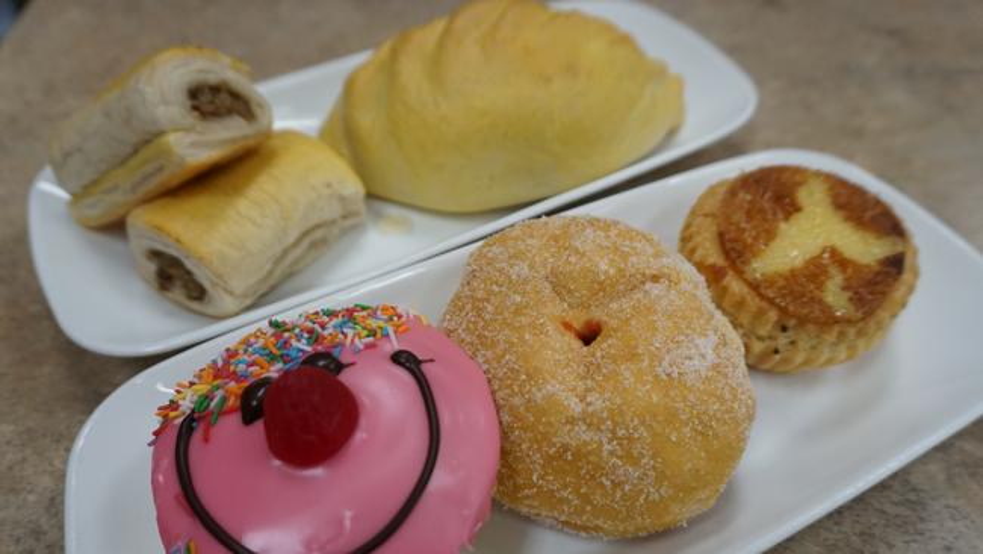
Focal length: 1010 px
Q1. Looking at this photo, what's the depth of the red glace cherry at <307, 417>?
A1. 23.5cm, roughly.

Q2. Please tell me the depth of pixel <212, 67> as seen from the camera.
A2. About 34.3cm.

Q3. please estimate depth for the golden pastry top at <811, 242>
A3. Its depth is about 32.4cm.

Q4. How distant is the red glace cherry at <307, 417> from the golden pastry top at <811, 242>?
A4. My estimate is 17.6cm.

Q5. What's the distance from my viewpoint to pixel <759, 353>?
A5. 32.2cm or so.

